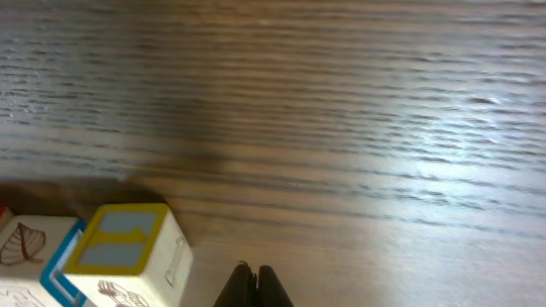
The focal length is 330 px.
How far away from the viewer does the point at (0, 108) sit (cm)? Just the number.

9.8

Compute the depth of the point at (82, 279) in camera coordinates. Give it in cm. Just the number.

10.3

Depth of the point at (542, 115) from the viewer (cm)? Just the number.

8.7

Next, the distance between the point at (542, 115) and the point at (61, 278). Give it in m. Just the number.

0.160

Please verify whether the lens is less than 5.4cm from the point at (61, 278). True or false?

False

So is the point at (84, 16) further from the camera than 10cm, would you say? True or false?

False

